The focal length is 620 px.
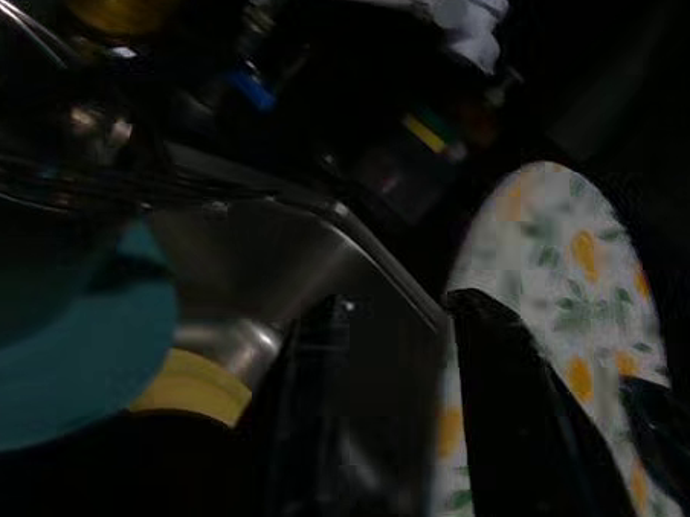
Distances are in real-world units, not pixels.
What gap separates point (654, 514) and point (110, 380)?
7.66 inches

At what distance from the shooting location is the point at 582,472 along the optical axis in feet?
0.234

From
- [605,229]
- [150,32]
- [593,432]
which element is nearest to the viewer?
[593,432]

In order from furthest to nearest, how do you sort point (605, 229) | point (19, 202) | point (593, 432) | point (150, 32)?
point (150, 32) > point (605, 229) > point (19, 202) > point (593, 432)

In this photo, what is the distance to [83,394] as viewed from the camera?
0.642ft

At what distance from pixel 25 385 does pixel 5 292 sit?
0.029 m

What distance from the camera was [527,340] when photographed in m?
0.092

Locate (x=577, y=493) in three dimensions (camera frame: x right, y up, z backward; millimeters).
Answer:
(26, -26, -69)

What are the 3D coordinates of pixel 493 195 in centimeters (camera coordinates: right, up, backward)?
(4.7, 2.0, -19.3)

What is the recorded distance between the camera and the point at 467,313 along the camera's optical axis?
0.331ft

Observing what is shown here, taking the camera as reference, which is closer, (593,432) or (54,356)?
(593,432)

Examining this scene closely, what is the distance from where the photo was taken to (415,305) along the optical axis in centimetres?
57.8

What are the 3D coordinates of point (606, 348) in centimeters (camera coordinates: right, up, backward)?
(10.0, -3.4, -23.4)

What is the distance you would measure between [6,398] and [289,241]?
430 mm

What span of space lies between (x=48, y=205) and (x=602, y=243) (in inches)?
8.04

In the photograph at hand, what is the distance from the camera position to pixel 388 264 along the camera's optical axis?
2.024 feet

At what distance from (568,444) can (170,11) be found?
0.489 m

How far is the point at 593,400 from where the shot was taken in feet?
0.693

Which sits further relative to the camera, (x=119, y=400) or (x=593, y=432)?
(x=119, y=400)

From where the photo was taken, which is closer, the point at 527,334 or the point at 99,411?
the point at 527,334

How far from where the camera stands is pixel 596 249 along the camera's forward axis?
247 millimetres

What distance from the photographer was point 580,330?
22.0 centimetres

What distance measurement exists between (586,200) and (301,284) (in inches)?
16.06
